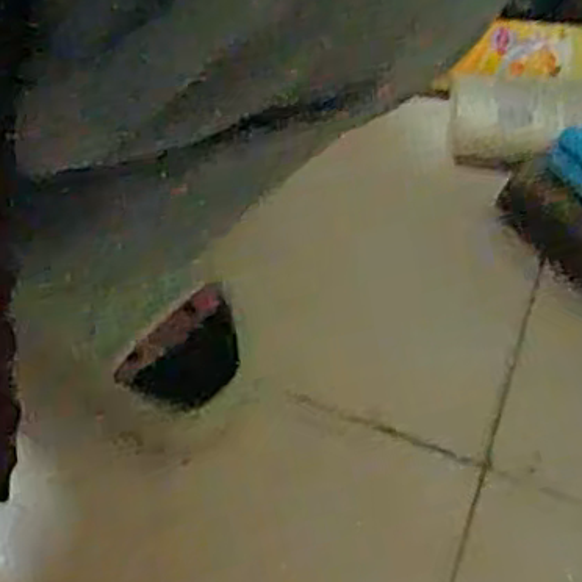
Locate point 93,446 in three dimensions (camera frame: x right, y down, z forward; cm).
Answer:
(-10.7, 8.4, 51.7)

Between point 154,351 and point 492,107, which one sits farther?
point 492,107

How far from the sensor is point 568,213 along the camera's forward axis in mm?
603

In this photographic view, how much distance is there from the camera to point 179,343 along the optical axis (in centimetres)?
53.9

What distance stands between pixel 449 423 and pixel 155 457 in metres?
0.173

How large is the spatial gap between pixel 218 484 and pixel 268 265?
130mm

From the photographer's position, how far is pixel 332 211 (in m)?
0.592

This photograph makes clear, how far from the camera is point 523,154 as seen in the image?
63.0 centimetres

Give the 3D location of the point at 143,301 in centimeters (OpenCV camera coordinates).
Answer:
(-8.2, 0.5, 53.0)

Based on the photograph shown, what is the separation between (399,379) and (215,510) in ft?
0.440

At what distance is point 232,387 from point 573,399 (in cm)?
20.9

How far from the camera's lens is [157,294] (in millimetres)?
531

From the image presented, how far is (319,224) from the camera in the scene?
0.582 metres

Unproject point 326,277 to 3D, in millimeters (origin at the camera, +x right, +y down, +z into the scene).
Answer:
(22, -8, 575)

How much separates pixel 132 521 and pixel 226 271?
14.8cm

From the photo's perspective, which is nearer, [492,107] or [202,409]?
[202,409]

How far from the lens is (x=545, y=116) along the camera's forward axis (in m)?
0.634

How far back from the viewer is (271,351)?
55.3 cm

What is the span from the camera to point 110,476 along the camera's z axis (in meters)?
0.515

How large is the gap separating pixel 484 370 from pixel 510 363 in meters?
0.019
